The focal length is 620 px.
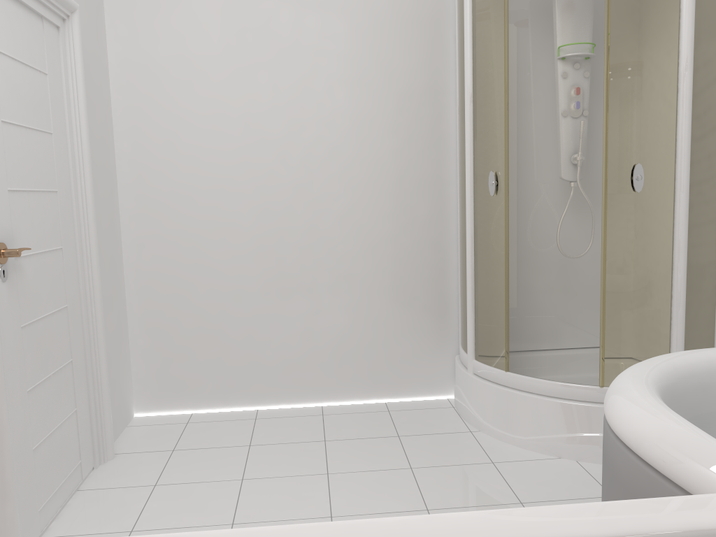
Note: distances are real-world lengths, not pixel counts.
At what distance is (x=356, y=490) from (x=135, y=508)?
0.79 m

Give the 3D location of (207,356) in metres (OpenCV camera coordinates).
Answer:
(-0.77, 0.45, 3.17)

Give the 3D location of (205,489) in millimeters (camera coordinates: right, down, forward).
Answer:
(-578, 837, 2344)

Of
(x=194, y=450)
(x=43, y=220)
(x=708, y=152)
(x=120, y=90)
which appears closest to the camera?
(x=43, y=220)

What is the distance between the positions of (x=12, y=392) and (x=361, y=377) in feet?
5.73

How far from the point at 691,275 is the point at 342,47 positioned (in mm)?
1880

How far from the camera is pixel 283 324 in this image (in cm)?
319

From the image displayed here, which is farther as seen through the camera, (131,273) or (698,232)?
(131,273)

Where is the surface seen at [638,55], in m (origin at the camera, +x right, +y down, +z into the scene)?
(1.03, -0.78, 2.28)

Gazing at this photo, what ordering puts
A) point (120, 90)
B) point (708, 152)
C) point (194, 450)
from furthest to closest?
point (120, 90)
point (194, 450)
point (708, 152)

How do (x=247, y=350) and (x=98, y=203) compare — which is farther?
(x=247, y=350)

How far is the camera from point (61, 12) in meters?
2.33

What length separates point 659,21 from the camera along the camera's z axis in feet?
7.44

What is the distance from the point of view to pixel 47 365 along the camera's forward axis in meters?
2.14

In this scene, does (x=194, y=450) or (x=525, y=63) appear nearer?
(x=194, y=450)

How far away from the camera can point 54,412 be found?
218 centimetres

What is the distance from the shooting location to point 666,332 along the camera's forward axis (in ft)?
7.88

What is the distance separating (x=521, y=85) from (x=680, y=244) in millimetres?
1205

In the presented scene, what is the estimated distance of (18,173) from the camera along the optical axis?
1985mm

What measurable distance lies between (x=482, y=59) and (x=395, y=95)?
560 millimetres

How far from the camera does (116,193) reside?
3.01 m

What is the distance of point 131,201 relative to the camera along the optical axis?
10.0ft

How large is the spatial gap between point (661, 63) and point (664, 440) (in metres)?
1.67
